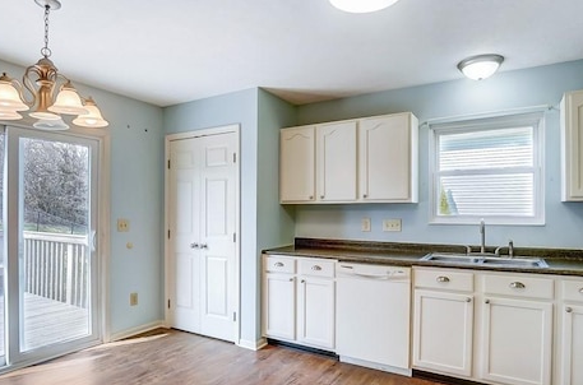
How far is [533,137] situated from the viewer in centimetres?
307

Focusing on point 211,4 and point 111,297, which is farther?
point 111,297

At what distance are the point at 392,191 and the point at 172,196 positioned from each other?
7.60 ft

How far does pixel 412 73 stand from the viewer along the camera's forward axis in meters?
3.14

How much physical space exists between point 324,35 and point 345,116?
1.41m

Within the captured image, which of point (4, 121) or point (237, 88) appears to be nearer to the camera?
point (4, 121)

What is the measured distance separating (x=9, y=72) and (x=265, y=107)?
2074 millimetres

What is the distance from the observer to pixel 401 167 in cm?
320

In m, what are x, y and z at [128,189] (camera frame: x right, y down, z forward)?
(-1.66, -0.03, 3.74)

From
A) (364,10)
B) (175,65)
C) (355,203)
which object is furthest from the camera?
(355,203)

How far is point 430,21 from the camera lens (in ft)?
7.44

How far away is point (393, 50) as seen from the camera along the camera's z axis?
8.82ft

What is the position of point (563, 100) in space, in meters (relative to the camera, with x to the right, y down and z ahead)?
(1.97, -0.67, 2.72)

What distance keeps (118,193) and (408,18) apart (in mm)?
2986

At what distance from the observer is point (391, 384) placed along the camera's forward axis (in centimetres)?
271

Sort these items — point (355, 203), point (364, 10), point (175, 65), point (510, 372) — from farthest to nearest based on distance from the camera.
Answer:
point (355, 203), point (175, 65), point (510, 372), point (364, 10)

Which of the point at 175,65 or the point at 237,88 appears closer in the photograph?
the point at 175,65

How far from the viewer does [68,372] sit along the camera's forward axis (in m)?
2.83

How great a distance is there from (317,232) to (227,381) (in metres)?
1.72

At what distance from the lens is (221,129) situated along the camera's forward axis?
145 inches

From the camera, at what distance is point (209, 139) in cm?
377

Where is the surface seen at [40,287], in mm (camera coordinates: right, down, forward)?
(-2139, 811, 3101)

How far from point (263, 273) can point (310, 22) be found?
2205mm
